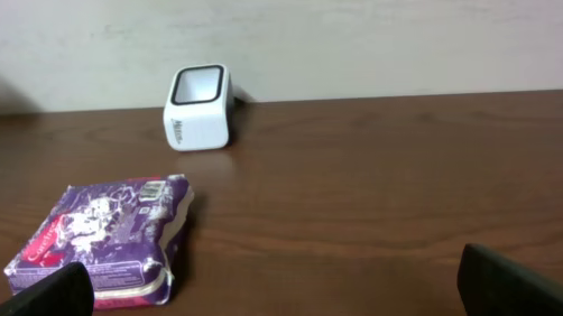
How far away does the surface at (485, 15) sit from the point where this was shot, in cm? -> Close to 51.2 centimetres.
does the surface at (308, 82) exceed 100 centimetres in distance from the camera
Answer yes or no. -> no
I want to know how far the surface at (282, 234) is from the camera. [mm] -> Maybe 353 millimetres.
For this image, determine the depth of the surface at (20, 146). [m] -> Roughly 0.594 metres from the viewpoint.
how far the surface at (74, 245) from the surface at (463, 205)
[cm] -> I get 34.9 centimetres.
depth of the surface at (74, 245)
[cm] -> About 27.9 centimetres.
